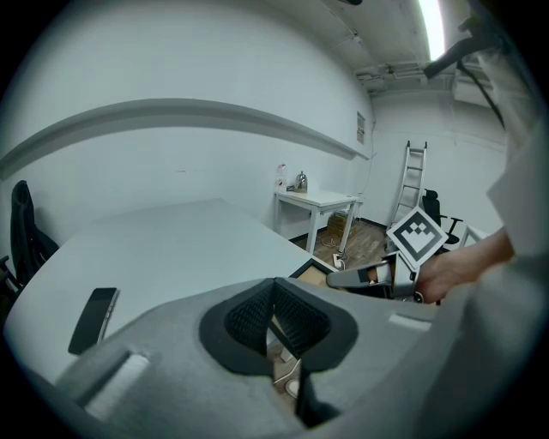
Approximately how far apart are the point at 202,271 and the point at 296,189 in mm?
1315

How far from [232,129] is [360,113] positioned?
2380 millimetres

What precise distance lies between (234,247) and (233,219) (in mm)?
231

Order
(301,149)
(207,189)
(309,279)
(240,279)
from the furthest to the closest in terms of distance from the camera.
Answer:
(301,149), (207,189), (240,279), (309,279)

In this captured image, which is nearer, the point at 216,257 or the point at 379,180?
the point at 216,257

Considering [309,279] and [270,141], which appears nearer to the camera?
[309,279]

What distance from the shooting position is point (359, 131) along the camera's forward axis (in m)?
1.83

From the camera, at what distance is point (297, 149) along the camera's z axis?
53.93 inches

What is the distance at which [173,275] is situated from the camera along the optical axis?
0.24 m

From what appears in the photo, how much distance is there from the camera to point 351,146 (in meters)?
1.73

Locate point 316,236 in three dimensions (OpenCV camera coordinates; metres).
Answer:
(0.704, 0.288, 2.047)

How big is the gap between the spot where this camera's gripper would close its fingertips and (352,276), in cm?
12.5

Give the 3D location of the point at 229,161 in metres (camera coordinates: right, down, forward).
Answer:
(-0.382, -0.493, 1.032)

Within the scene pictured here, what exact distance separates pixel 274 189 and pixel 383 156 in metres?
2.62

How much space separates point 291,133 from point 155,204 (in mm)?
1456

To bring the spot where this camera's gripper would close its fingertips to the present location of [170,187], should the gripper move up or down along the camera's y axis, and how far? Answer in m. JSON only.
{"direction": "up", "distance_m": 0.297}

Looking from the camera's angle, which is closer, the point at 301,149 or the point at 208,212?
the point at 208,212

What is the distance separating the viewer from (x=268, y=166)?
1.25 metres

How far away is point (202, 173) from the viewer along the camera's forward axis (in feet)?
3.10

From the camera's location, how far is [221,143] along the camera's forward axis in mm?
943

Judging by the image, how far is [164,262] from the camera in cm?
27.2

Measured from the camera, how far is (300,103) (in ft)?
3.38

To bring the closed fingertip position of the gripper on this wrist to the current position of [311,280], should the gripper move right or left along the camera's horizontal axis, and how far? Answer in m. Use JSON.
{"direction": "right", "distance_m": 0.061}

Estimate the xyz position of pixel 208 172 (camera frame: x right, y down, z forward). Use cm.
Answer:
(-54.0, -37.8, 96.5)

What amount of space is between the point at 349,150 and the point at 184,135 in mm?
2369

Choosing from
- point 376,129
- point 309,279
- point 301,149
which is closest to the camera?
point 309,279

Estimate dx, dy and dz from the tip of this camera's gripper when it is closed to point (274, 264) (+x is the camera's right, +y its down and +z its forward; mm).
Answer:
(-7, 62, 206)
